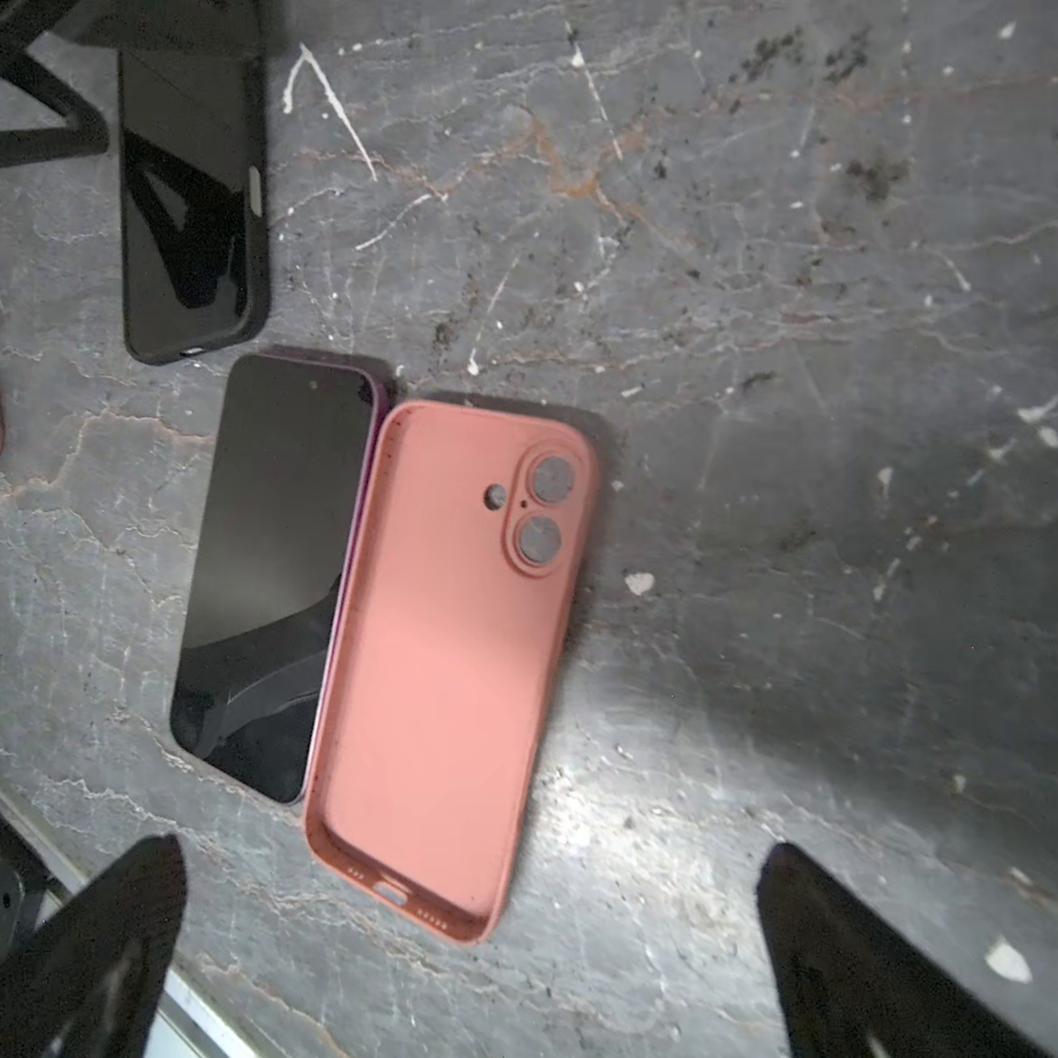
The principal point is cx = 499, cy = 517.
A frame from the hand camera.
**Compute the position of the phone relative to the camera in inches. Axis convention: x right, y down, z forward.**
-2.8, 0.5, 8.6

